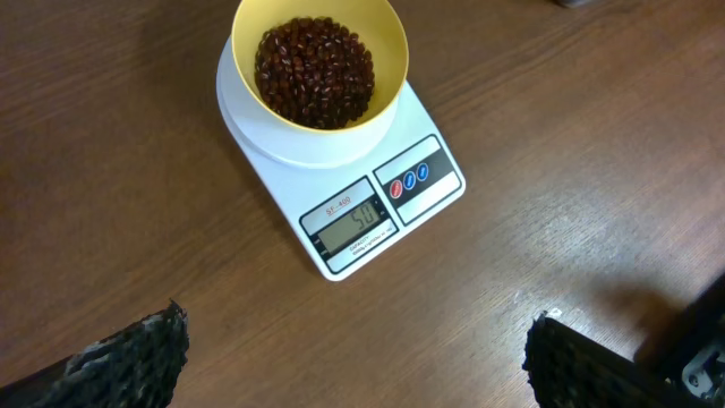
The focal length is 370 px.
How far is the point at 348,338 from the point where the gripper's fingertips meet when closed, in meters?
0.233

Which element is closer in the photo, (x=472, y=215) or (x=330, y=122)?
(x=330, y=122)

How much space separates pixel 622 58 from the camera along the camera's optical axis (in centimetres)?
41.2

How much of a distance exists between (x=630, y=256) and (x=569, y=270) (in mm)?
78

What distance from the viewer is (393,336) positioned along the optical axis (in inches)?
12.66

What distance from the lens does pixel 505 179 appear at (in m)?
0.363

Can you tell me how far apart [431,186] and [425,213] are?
2.5 cm

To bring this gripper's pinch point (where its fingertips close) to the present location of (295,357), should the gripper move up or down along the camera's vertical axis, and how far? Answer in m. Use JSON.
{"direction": "down", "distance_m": 0.092}

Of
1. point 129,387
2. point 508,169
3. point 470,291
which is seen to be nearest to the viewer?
point 129,387

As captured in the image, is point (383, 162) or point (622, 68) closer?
point (383, 162)

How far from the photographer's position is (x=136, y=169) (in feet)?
0.959

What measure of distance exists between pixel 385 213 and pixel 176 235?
17.1 cm

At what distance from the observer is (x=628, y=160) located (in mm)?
398

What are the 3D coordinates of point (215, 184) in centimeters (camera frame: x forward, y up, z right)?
(30.4, 1.7, -12.2)

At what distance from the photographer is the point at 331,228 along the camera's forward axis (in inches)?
11.83

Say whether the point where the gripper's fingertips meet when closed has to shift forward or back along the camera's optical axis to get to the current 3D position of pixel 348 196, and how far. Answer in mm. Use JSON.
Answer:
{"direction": "forward", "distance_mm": 209}

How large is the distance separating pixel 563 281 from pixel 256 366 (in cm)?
29.9

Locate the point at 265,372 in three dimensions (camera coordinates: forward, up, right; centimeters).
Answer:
(29.6, -13.6, -7.9)

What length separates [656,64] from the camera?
16.61 inches

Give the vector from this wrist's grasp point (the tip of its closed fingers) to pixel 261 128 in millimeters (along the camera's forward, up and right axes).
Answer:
(180, 91, -76)

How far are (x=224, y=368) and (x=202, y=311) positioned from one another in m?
0.049

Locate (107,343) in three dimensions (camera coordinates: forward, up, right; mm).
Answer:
(73, -28, -51)

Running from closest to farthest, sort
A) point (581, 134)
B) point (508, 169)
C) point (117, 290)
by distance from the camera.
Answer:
point (117, 290) < point (508, 169) < point (581, 134)

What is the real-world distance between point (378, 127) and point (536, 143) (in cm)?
18.1

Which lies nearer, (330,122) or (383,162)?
(330,122)

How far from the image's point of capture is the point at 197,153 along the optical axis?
304mm

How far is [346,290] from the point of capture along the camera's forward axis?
0.317m
